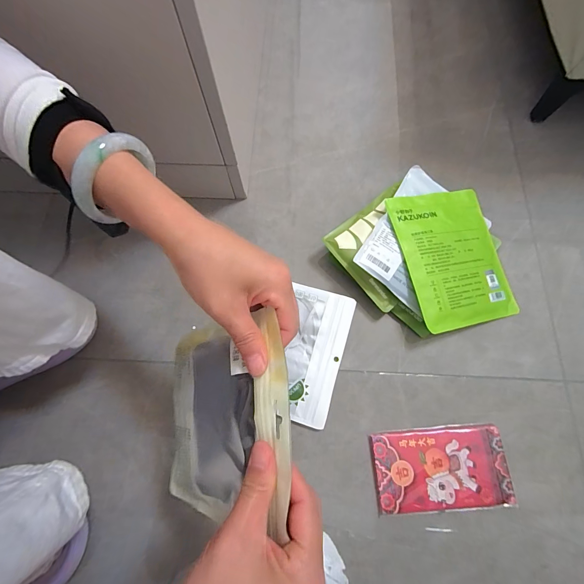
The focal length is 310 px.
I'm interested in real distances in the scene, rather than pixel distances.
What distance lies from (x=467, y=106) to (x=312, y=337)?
544 millimetres

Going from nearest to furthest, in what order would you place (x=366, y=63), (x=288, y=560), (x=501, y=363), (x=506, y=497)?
(x=288, y=560) < (x=506, y=497) < (x=501, y=363) < (x=366, y=63)

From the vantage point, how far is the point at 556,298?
478mm

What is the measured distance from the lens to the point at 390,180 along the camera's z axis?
21.61 inches

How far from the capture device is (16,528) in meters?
0.231

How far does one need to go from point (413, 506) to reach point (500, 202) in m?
0.493

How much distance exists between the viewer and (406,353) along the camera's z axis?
45.0cm

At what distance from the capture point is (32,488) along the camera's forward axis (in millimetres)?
270

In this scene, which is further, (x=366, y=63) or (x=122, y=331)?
(x=366, y=63)

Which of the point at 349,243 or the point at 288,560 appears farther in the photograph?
the point at 349,243

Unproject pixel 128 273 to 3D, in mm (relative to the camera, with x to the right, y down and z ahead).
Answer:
(-264, -29, 500)

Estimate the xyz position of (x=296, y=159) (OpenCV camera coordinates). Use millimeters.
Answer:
(8, -241, 562)

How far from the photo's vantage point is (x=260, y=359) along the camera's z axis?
217 millimetres

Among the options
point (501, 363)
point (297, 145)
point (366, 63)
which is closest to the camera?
point (501, 363)

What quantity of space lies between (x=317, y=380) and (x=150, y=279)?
307mm

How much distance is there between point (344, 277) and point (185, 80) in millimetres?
323

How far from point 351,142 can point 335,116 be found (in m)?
0.068

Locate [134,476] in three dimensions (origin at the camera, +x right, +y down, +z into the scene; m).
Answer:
(-0.209, 0.244, 0.409)

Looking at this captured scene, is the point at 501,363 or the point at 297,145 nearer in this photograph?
the point at 501,363

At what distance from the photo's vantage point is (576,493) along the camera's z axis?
399 mm

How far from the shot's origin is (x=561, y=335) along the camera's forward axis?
0.463 metres

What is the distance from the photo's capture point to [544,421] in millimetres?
424

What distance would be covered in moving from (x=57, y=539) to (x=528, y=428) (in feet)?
1.784
